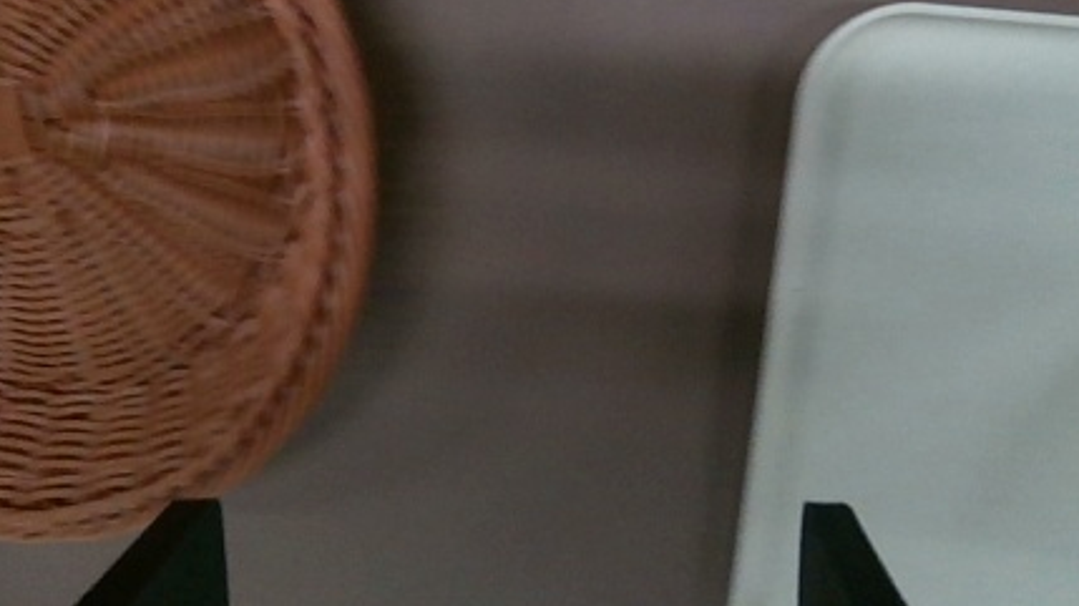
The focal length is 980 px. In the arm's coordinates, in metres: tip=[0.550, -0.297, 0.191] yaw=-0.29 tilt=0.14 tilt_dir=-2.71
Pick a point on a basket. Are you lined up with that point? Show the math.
Basket: at (79, 149)
Spot straight below the gripper: (613, 211)
Error right in the image ≈ -0.187 m
Error up in the image ≈ 0.025 m
Image right, in the arm's axes = (cos(yaw), sin(yaw)) = (cos(-0.29), sin(-0.29)) = (0.958, -0.286)
Image up, in the arm's axes = (-sin(yaw), cos(yaw)) = (0.286, 0.958)
Move = error right × image right + error up × image up = -0.187 × (0.958, -0.286) + 0.025 × (0.286, 0.958) = (-0.172, 0.077) m
Target = tip + move = (0.550, -0.297) + (-0.172, 0.077) = (0.378, -0.220) m
Length of the move = √((-0.172)² + 0.077²) = 0.188 m
Lined up (within 0.02 m)? 0.188 ≥ 0.02, so no
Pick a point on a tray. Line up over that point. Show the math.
Tray: at (1019, 187)
Spot straight below the gripper: (613, 211)
Error right in the image ≈ 0.138 m
Error up in the image ≈ 0.012 m
Image right, in the arm's axes = (cos(yaw), sin(yaw)) = (cos(-0.29), sin(-0.29)) = (0.958, -0.286)
Image up, in the arm's axes = (-sin(yaw), cos(yaw)) = (0.286, 0.958)
Move = error right × image right + error up × image up = 0.138 × (0.958, -0.286) + 0.012 × (0.286, 0.958) = (0.136, -0.028) m
Target = tip + move = (0.550, -0.297) + (0.136, -0.028) = (0.686, -0.325) m
Length of the move = √(0.136² + (-0.028)²) = 0.139 m
Lined up before the move (within 0.02 m)? 0.139 ≥ 0.02, so no
